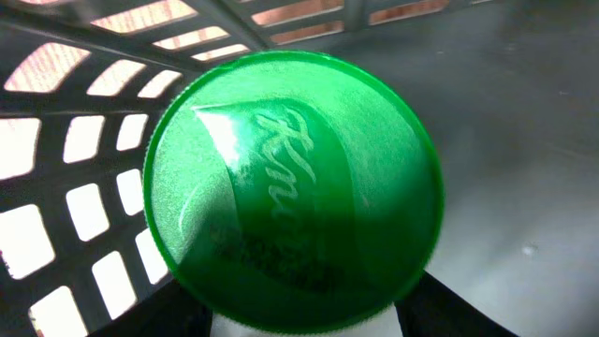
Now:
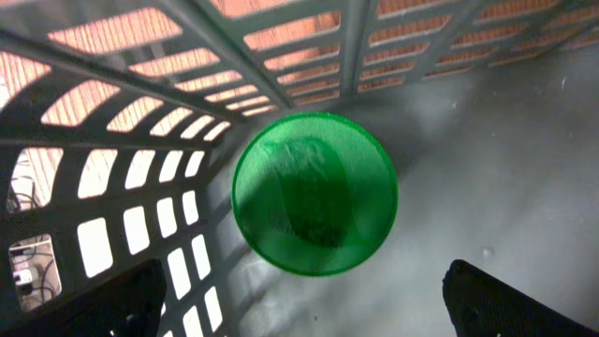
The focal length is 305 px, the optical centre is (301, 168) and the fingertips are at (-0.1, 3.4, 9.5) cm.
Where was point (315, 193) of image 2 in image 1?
[293, 202]
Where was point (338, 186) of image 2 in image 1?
[335, 194]
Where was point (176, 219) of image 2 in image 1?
[107, 211]
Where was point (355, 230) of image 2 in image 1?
[358, 267]
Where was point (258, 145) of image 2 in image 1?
[190, 110]
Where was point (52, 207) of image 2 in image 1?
out of view
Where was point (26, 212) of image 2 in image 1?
out of view
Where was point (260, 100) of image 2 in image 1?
[217, 36]
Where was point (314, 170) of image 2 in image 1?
[294, 163]
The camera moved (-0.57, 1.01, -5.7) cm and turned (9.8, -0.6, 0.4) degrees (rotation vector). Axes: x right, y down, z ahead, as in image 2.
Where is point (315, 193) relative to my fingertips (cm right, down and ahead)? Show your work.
Match in image 1: (293, 202)
Lens distortion: small
Without the rotation = (293, 202) rotated by (-9.8, 0.6, -0.4) degrees = (296, 256)
Shift in y = 256 − 193 = 63 px
Pixels from centre = 256 − 168 = 88 px
Depth = (focal length × move down − pixels from centre × move ahead) ÷ shift = (305 × 1.01 − 88 × (-5.7)) ÷ 63 = (308.05 − (-501.6)) ÷ 63 = 809.65 ÷ 63 = 12.9 cm
Right of the camera = (x − centre x) × depth ÷ focal length = (315 − 301) × 12.9 ÷ 305 = 0.6 cm
Down from the camera = (y − centre y) × depth ÷ focal length = (193 − 168) × 12.9 ÷ 305 = 1.1 cm
From the fingertips = (right, down, depth) − fingertips = (0.6, 1.1, 12.9) − (-0.1, 3.4, 9.5) = (0.7, -2.3, 3.4) cm
Between the fingers? no
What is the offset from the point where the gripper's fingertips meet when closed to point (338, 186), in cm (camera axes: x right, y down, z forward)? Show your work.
Match in image 1: (335, 194)
Lens distortion: small
Without the rotation = (335, 194) rotated by (-9.8, 0.6, -0.4) degrees = (340, 248)
Shift in y = 248 − 186 = 62 px
Pixels from centre = 248 − 168 = 80 px
Depth = (focal length × move down − pixels from centre × move ahead) ÷ shift = (305 × 1.01 − 80 × (-5.7)) ÷ 62 = (308.05 − (-456)) ÷ 62 = 764.05 ÷ 62 = 12.3 cm
Right of the camera = (x − centre x) × depth ÷ focal length = (338 − 301) × 12.3 ÷ 305 = 1.5 cm
Down from the camera = (y − centre y) × depth ÷ focal length = (186 − 168) × 12.3 ÷ 305 = 0.7 cm
From the fingertips = (right, down, depth) − fingertips = (1.5, 0.7, 12.3) − (-0.1, 3.4, 9.5) = (1.6, -2.7, 2.8) cm
Between the fingers? no
